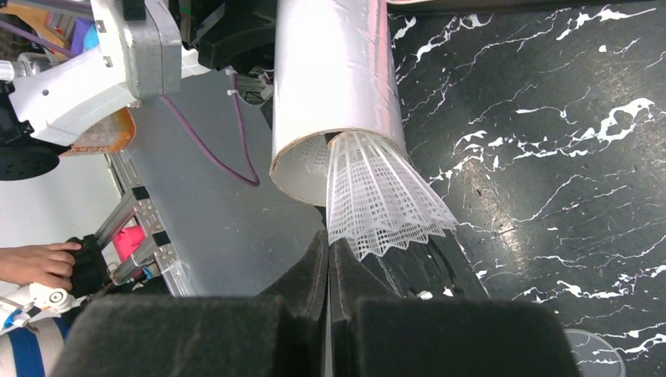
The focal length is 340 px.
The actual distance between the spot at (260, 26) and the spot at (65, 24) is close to 29.9 inches.
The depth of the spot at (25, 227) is 56.7 inches.
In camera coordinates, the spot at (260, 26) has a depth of 9.2 inches.
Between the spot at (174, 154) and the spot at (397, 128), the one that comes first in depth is the spot at (397, 128).
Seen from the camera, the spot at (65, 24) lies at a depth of 28.4 inches.
